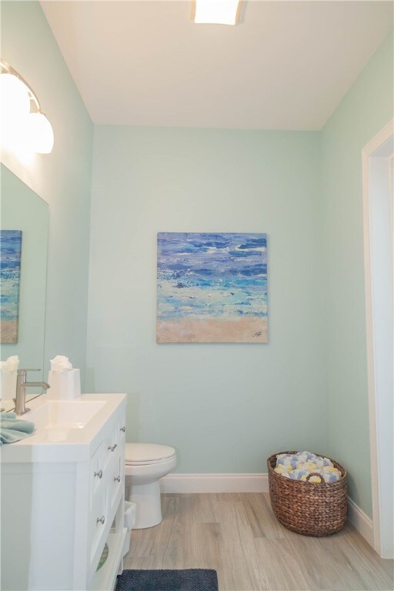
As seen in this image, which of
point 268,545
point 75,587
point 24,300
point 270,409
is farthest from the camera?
point 270,409

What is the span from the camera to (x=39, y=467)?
1161mm

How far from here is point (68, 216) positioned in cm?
237

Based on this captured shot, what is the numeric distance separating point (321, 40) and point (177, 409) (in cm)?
247

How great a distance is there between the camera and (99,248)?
288 cm

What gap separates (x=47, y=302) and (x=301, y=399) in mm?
1914

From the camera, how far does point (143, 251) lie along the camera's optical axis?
2891mm

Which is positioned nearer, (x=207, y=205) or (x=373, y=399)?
(x=373, y=399)

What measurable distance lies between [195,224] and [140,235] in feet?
1.39

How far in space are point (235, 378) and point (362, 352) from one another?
937mm

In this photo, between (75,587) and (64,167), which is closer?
(75,587)

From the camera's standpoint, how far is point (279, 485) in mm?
2312

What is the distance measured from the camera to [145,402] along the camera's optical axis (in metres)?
2.82

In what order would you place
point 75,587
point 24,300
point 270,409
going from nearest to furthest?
point 75,587, point 24,300, point 270,409

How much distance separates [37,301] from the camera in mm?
1847

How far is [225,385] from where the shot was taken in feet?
9.33

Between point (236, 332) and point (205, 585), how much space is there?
1.53 meters

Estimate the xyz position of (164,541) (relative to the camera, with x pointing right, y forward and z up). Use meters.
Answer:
(-0.18, 2.14, -1.37)

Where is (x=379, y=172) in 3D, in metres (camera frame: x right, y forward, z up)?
(1.04, 2.18, 0.70)

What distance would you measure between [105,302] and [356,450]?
76.5 inches

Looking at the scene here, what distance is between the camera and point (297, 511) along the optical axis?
7.27ft

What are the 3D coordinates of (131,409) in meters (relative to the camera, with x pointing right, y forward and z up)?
(-0.48, 2.81, -0.83)

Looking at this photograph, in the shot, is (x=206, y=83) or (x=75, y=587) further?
(x=206, y=83)
